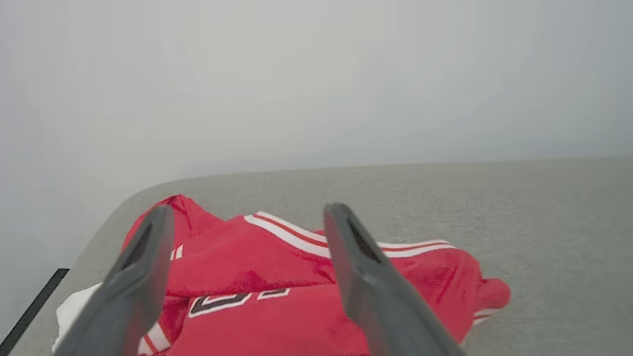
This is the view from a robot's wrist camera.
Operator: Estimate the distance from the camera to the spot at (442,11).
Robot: The depth at the spot at (442,11) is 49.6 centimetres.
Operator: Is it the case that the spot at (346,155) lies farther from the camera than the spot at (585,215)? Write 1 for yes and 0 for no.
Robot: 1
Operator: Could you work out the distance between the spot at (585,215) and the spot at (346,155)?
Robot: Straight-line distance, the spot at (585,215) to the spot at (346,155): 31.1 centimetres.
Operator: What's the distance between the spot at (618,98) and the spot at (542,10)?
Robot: The distance from the spot at (618,98) to the spot at (542,10) is 17.9 centimetres.
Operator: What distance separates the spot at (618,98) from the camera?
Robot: The z-distance from the camera to the spot at (618,98) is 57.0 centimetres.
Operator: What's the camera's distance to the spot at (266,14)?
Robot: The camera's distance to the spot at (266,14) comes out to 48.0 centimetres.
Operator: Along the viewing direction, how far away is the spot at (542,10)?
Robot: The depth of the spot at (542,10) is 50.2 centimetres.
